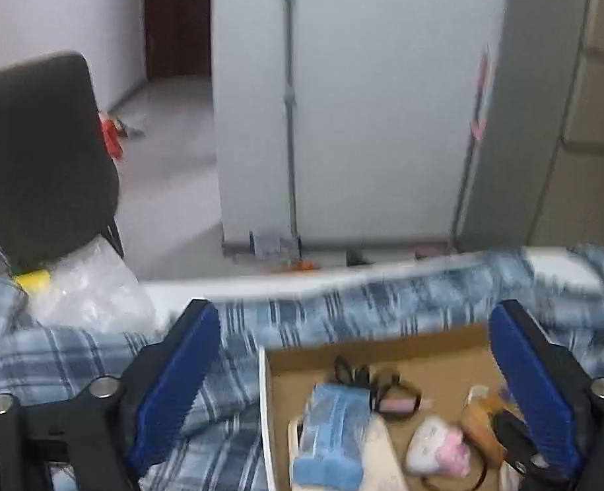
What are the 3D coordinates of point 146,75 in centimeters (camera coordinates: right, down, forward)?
(-163.9, -166.1, 366.4)

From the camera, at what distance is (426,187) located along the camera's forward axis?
4.767 ft

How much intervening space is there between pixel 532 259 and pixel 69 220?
1013mm

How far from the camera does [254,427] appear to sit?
11.71 inches

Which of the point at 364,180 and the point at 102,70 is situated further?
the point at 102,70

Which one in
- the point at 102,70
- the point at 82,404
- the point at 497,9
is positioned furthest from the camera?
the point at 102,70

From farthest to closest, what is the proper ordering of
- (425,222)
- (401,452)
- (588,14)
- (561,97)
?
1. (425,222)
2. (561,97)
3. (588,14)
4. (401,452)

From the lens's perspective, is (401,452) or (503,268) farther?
(503,268)

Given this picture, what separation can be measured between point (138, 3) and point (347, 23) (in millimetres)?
3125

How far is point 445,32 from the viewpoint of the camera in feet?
3.66

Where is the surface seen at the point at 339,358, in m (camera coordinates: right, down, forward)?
(0.029, 0.092, 0.322)

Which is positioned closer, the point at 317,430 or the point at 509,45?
the point at 317,430

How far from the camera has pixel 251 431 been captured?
11.60 inches

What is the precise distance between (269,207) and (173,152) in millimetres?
1256

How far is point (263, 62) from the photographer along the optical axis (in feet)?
3.87

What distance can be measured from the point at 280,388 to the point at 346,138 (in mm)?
1137

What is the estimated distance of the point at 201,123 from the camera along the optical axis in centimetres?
282.6

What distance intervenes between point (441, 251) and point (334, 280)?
124.7 centimetres

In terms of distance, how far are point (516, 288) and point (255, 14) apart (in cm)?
108.9

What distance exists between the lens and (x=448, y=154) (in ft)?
4.51

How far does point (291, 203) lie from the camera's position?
1.48 metres

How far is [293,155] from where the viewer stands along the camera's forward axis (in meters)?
1.37

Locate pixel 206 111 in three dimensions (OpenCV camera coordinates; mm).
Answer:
(-782, -1041, 3042)
